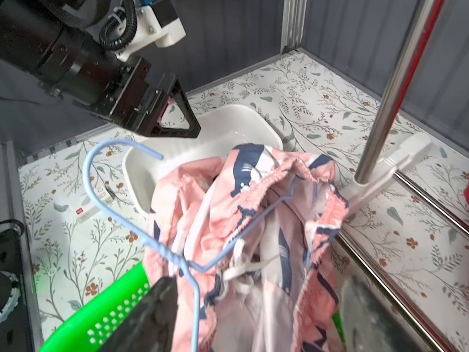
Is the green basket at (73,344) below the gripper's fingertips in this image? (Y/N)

Y

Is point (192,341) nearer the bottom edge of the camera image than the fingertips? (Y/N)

Y

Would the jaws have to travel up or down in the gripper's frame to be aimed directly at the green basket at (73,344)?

down

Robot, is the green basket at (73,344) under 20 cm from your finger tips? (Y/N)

N

